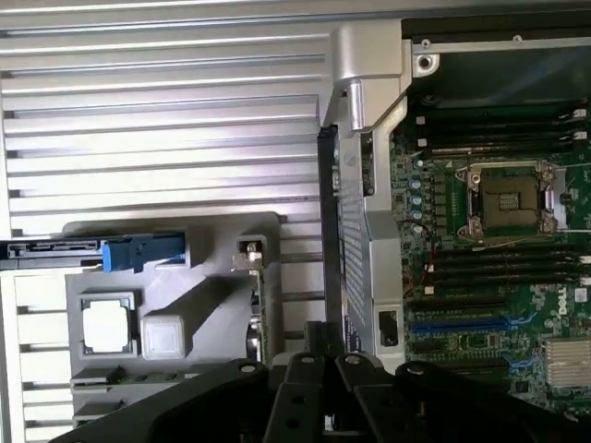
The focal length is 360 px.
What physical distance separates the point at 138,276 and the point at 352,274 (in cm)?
21.7

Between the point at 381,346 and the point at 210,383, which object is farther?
the point at 381,346

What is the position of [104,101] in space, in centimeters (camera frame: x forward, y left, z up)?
(35.8, 18.9, 12.4)

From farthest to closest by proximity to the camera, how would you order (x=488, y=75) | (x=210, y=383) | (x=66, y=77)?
(x=66, y=77) > (x=488, y=75) > (x=210, y=383)

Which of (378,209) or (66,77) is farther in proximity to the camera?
(66,77)

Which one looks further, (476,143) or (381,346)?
(476,143)

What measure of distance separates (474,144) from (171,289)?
321 mm

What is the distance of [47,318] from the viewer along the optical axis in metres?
0.366

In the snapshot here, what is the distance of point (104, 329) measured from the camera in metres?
0.342

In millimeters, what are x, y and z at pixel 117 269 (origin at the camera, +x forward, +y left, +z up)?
(205, 101, -25)

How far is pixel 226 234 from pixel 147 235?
11.3cm

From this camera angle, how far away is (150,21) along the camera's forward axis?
0.351 m

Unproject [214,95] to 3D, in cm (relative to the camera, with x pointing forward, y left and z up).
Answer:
(35.6, 7.9, 12.8)

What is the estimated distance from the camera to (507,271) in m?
0.340

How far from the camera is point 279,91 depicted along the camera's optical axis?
13.95 inches

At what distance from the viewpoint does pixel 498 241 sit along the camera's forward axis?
1.113ft

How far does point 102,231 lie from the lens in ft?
1.187

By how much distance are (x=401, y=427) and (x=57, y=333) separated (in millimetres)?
400

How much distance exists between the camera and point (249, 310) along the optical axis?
1.190 ft

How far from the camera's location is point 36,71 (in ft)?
1.182

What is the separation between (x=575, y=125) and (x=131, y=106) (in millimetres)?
418

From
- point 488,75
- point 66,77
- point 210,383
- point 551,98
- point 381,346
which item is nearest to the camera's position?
point 210,383

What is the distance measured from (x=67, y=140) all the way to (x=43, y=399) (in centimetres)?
26.7
